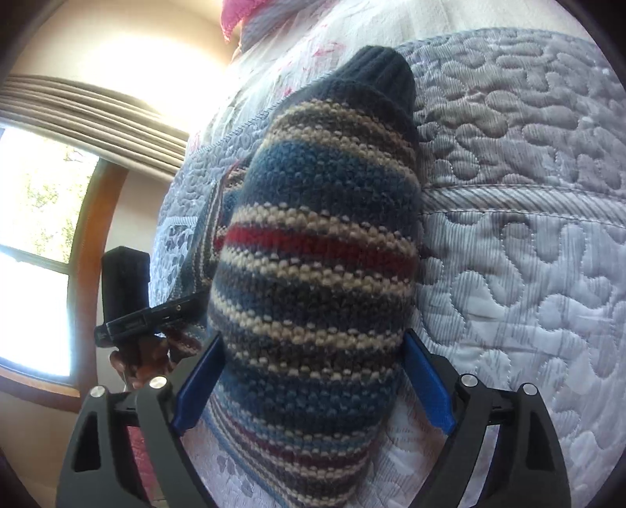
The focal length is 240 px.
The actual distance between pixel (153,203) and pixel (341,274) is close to 128.5 centimetres.
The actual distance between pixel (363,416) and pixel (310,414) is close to 2.5 centimetres.
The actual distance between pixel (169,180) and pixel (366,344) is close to 119.2 centimetres.
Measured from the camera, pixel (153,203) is 100.6 centimetres away.
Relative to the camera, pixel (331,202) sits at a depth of 8.8 centimetres.
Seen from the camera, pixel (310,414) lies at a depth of 8.6 centimetres.
